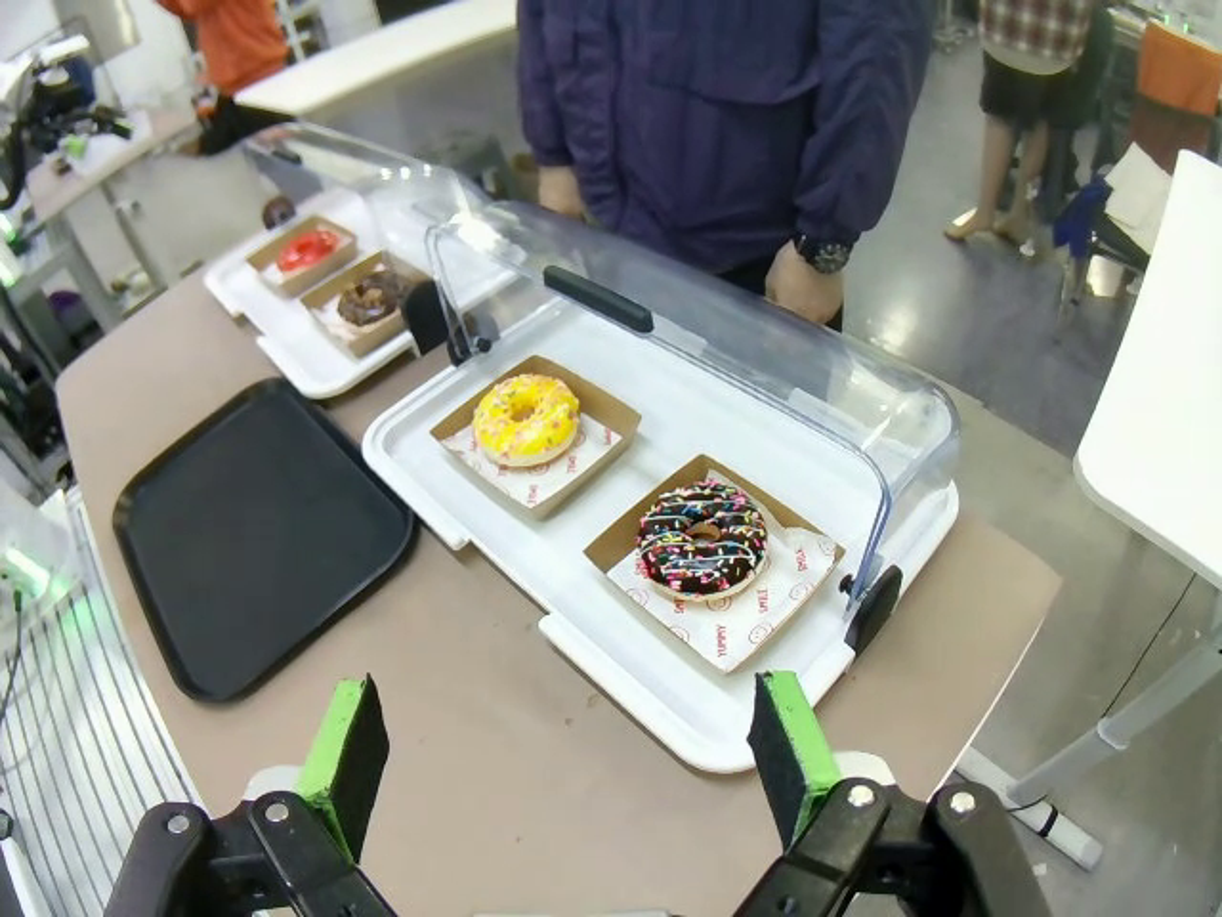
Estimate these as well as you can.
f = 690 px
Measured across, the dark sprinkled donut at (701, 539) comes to 9.1 cm.
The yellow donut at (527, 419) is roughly 9.1 cm across.
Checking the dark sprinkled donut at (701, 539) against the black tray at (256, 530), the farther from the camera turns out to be the black tray.
